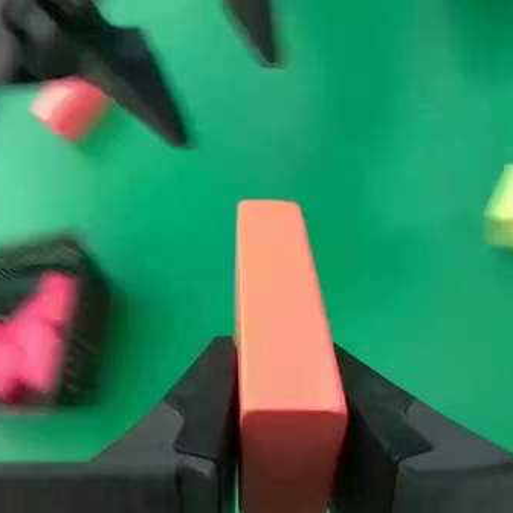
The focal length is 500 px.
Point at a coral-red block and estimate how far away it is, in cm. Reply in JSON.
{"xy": [278, 306], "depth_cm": 9.4}
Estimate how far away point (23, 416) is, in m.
0.336
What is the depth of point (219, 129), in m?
0.363
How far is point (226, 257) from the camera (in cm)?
31.4
